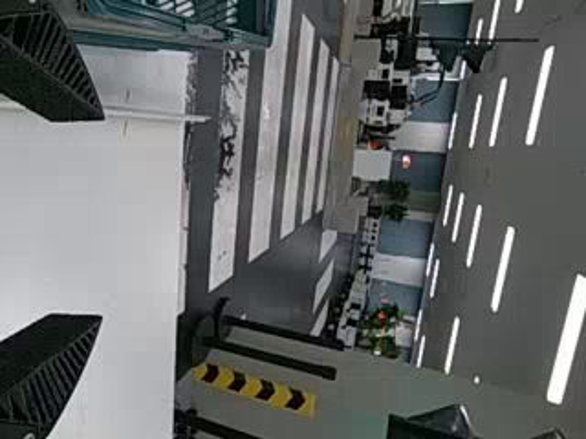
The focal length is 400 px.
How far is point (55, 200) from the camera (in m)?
0.40
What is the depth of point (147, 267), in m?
0.56
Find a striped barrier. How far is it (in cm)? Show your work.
Pixel: (266, 392)
Edges: (194, 370), (313, 406)
Size in the image = √((313 − 194)² + (406 − 370)²) = 124 px
True size ≈ 78.7 cm
Distance from the camera = focal length × true size / size in the image = 400 × 78.7 / 124 = 253.9 cm
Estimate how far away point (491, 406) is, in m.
2.45
